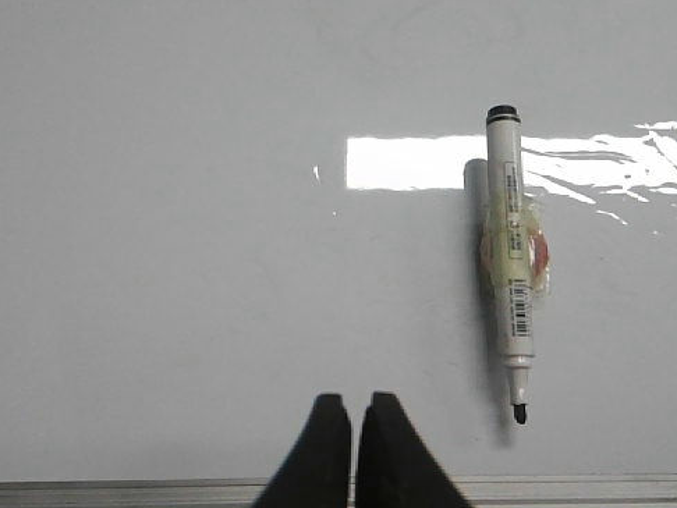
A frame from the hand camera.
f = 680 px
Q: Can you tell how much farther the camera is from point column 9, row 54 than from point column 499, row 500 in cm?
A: Along the viewing axis, point column 9, row 54 lies beyond point column 499, row 500 by 5.7 cm.
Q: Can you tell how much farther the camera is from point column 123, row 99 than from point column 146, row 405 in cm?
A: Along the viewing axis, point column 123, row 99 lies beyond point column 146, row 405 by 4.7 cm.
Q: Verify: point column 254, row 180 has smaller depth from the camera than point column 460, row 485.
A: no
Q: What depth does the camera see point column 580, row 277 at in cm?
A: The distance from the camera to point column 580, row 277 is 31.4 cm.
